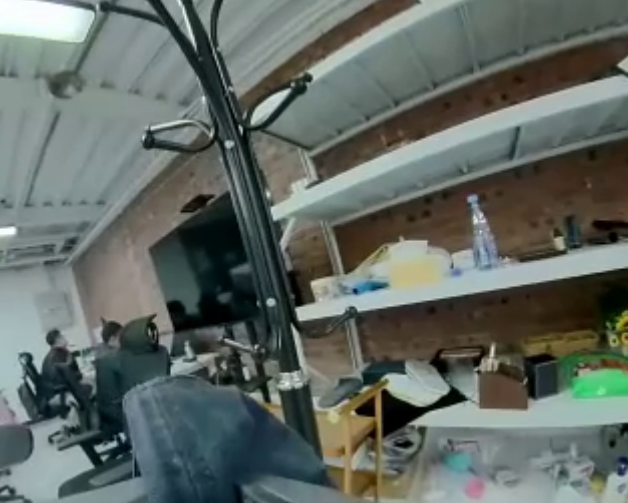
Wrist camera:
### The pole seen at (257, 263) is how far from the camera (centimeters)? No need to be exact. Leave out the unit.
44

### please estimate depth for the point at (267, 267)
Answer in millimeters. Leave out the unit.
438

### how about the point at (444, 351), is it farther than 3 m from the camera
no

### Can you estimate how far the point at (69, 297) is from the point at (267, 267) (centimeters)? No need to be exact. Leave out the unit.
503

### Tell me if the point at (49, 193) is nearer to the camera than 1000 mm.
no

